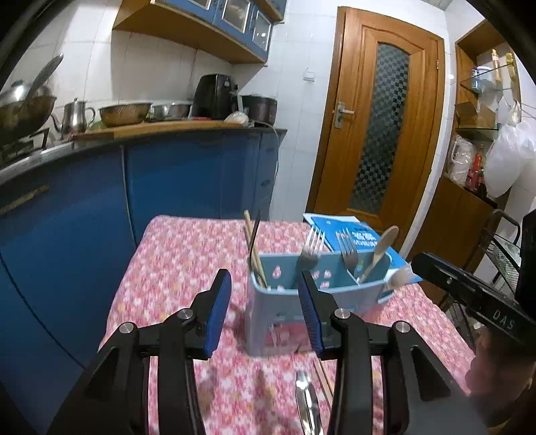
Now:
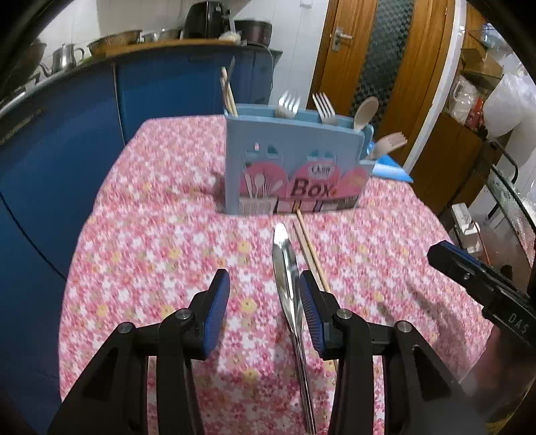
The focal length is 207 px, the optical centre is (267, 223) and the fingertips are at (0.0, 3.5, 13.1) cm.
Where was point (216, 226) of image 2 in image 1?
[242, 371]
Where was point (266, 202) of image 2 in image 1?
[288, 348]
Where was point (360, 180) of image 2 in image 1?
[377, 312]
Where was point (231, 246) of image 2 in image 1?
[258, 391]
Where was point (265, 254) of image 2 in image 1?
[289, 396]
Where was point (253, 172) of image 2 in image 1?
[279, 330]
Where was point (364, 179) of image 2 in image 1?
[380, 310]
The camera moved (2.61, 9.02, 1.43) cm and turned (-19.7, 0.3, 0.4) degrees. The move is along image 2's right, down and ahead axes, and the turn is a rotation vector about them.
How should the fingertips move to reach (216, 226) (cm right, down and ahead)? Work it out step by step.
In image 1: (242, 371)
Lens distortion: too large to triangulate
Depth ≈ 21.8 cm
Right of the camera = (x - centre x) * depth / focal length = (216 - 267) * 21.8 / 207 = -5.4 cm
Down from the camera = (y - centre y) * depth / focal length = (226 - 223) * 21.8 / 207 = 0.3 cm
From the fingertips = (right, down, depth) - fingertips = (-5.4, 0.3, 21.8) - (0.0, 3.5, 13.1) = (-5.4, -3.2, 8.7) cm
Between the fingers? no
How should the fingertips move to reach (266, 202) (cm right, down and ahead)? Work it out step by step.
In image 1: (288, 348)
Lens distortion: too large to triangulate
Depth ≈ 23.3 cm
Right of the camera = (x - centre x) * depth / focal length = (266 - 267) * 23.3 / 207 = -0.1 cm
Down from the camera = (y - centre y) * depth / focal length = (202 - 223) * 23.3 / 207 = -2.4 cm
From the fingertips = (right, down, depth) - fingertips = (-0.1, -2.4, 23.3) - (0.0, 3.5, 13.1) = (-0.1, -5.9, 10.2) cm
Between the fingers? no
